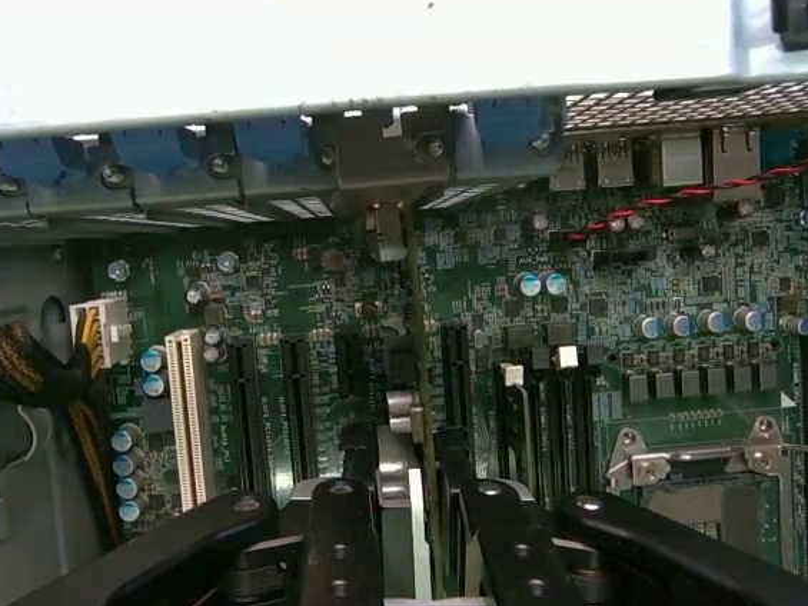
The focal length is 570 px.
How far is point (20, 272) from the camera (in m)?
0.180
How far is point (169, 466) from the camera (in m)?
0.216
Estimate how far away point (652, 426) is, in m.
0.222
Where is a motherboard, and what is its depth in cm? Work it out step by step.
Pixel: (614, 339)
Edge pixels: (132, 325), (806, 363)
Size in the image = sqrt((806 - 132)^2 + (363 - 325)^2) = 675 px
Physical size ≈ 26.6 cm
Distance = focal length * physical size / size in the image = 570 * 26.6 / 675 = 22.5 cm
